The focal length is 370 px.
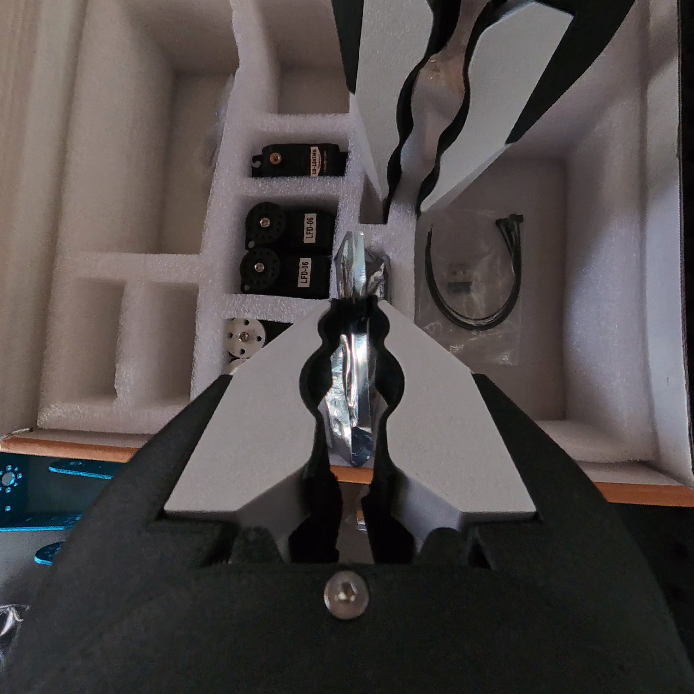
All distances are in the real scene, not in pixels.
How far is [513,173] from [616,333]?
11.9 cm

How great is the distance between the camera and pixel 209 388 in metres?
0.093

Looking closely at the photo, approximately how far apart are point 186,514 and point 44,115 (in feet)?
0.725

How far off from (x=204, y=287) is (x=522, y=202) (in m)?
0.188

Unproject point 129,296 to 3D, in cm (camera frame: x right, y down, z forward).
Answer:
(-10.3, -2.4, 18.0)

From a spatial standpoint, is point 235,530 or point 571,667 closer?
point 571,667

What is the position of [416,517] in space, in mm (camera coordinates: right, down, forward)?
(13, 32, 71)

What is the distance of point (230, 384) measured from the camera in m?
0.094

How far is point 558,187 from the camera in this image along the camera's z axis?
21.6 cm

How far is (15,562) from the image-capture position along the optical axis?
0.260m

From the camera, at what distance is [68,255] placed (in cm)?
18.3

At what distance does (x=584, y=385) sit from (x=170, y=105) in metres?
0.300

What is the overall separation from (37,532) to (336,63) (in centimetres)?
36.4

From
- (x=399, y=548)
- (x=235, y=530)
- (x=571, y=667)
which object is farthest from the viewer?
(x=399, y=548)

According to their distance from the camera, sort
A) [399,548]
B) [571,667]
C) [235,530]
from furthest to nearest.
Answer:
[399,548], [235,530], [571,667]

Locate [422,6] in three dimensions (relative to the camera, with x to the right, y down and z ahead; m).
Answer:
(0.024, -0.110, 0.115)

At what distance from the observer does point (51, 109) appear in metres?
0.186

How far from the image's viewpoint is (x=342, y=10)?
12.2 centimetres

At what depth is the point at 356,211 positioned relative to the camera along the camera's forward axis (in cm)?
17.4

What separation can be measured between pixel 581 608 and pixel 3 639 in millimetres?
328

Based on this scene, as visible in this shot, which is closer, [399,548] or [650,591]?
[650,591]

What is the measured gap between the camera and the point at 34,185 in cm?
18.2
